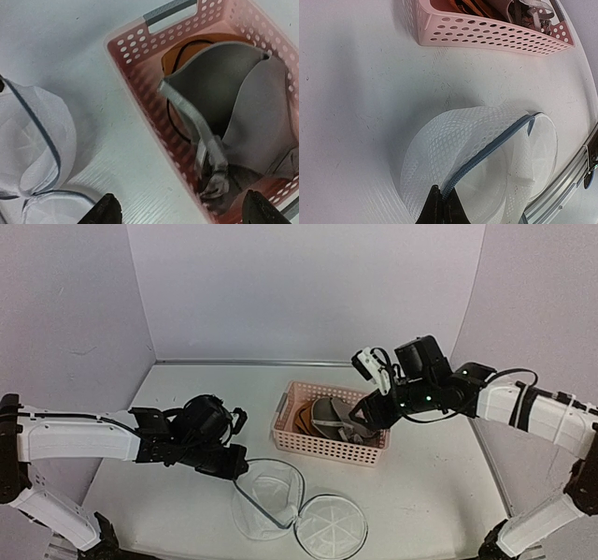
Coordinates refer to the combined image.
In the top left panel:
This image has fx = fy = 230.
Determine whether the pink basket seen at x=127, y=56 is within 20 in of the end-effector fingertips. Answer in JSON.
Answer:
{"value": true}
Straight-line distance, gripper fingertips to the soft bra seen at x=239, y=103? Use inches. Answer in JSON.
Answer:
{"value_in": 6.3}
